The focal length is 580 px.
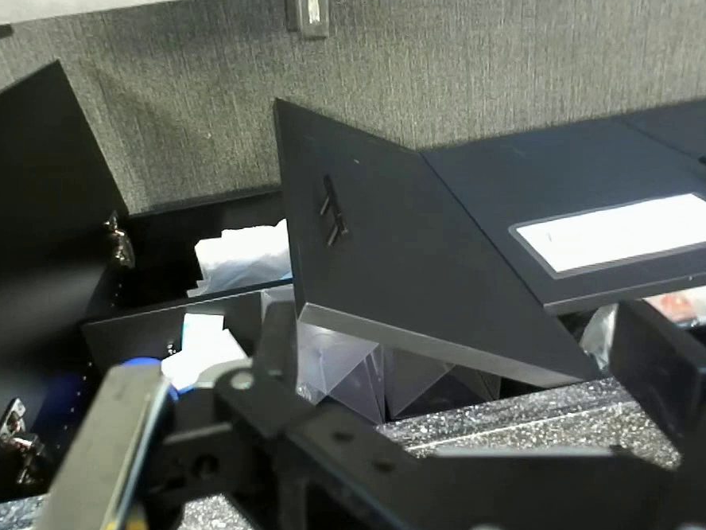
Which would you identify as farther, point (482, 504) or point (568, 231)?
point (568, 231)

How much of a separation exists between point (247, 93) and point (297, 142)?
358 millimetres

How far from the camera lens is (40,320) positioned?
758mm

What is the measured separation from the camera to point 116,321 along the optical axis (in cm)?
84.6

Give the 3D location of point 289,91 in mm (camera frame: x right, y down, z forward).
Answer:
(-130, -357, 1197)

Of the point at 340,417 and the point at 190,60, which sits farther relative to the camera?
the point at 190,60

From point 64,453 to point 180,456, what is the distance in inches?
28.85

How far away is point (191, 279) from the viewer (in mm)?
1258

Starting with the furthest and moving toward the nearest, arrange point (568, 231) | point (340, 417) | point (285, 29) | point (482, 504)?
point (285, 29) > point (568, 231) > point (340, 417) > point (482, 504)

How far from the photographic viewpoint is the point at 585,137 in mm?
1128

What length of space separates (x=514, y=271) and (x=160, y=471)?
654 millimetres

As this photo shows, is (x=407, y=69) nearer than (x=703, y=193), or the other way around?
(x=703, y=193)

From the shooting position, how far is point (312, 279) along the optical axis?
0.520 metres

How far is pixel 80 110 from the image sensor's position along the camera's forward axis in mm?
1070

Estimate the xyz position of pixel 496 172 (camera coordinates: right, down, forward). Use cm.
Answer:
(25.4, -16.4, 103.0)

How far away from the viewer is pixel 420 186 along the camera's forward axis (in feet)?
3.074

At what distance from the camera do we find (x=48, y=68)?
968 millimetres

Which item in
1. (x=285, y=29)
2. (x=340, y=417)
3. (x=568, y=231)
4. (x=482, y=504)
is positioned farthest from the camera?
(x=285, y=29)

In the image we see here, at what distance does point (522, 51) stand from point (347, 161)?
55.3 centimetres

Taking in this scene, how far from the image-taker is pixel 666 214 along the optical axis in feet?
2.601

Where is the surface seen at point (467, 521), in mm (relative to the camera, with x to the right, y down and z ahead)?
(14, 31, 71)

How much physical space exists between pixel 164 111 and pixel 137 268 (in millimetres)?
324

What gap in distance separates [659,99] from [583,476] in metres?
1.418
